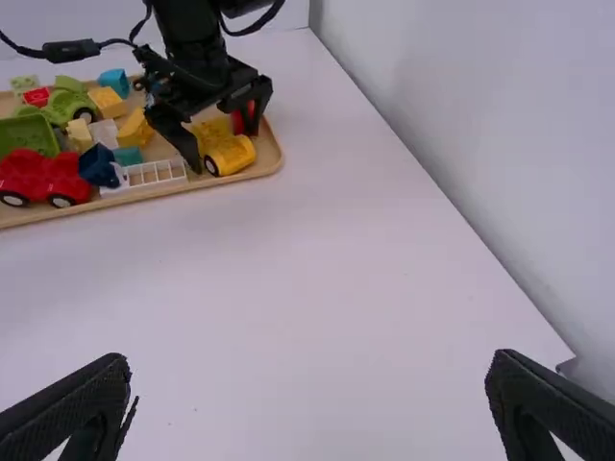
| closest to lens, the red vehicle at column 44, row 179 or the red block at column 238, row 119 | the red vehicle |
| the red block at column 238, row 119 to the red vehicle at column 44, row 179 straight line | 231 millimetres |
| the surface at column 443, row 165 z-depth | 507 millimetres |
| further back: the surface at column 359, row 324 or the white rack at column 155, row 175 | the white rack at column 155, row 175 |
